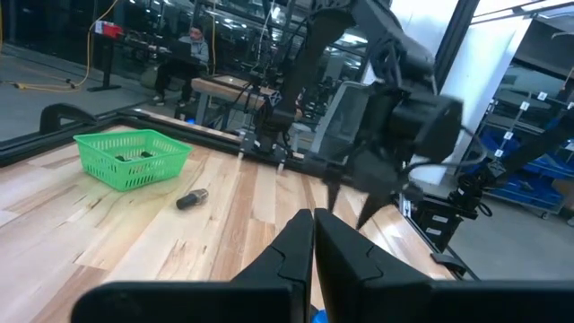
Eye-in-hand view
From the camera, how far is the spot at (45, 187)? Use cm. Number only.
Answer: 39.7
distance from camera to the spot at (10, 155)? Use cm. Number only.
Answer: 42.7
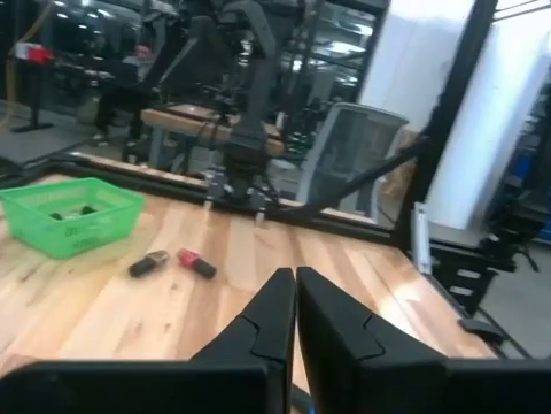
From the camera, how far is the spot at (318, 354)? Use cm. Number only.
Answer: 7.8
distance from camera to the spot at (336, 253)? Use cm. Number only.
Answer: 68.6
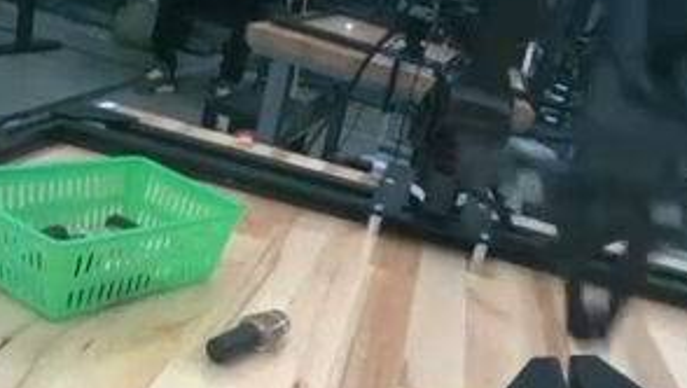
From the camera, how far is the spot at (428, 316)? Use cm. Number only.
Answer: 59.1
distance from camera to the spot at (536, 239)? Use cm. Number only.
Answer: 76.2
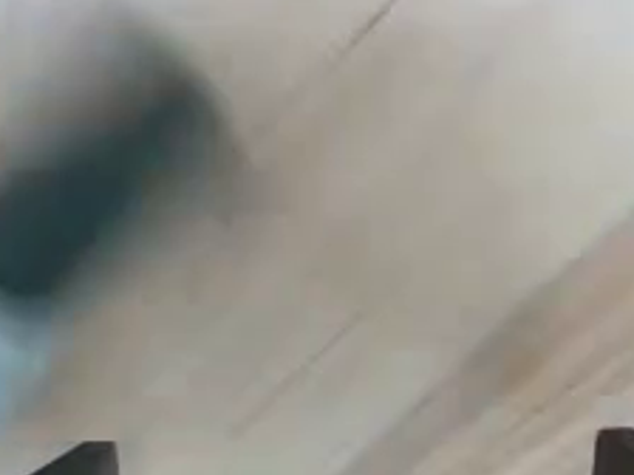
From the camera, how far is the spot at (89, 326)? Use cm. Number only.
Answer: 11.6
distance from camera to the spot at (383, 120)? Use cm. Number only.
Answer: 11.1
